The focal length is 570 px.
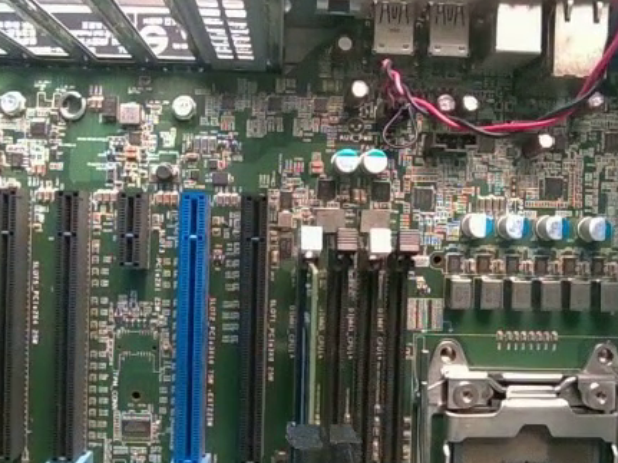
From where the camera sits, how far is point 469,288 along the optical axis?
192 millimetres

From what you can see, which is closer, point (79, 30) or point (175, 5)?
point (175, 5)

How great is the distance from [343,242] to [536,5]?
0.092 m

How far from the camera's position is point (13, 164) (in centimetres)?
18.9

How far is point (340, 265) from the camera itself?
185mm

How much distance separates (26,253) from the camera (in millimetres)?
189

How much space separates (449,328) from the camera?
0.198 meters

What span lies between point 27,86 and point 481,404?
0.191 meters

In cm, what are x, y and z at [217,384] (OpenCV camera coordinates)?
(-3.2, 5.3, 19.5)

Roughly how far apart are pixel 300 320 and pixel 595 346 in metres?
0.105

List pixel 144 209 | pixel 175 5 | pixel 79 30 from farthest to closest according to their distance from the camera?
pixel 144 209, pixel 79 30, pixel 175 5

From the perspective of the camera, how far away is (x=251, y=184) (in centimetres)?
19.5

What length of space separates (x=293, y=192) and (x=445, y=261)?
0.058 meters

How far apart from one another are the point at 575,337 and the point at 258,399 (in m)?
0.113

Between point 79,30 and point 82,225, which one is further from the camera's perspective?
point 82,225

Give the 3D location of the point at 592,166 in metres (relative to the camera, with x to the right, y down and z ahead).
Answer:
(0.100, -0.023, 0.201)

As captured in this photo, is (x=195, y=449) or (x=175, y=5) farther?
(x=195, y=449)

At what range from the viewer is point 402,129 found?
19.6cm

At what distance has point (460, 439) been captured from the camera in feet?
0.628

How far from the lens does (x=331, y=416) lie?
7.66 inches

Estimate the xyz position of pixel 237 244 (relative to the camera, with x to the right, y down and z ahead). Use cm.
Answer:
(-2.5, 0.4, 19.5)

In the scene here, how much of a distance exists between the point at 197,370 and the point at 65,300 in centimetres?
5.0

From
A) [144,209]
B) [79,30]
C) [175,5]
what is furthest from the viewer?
[144,209]
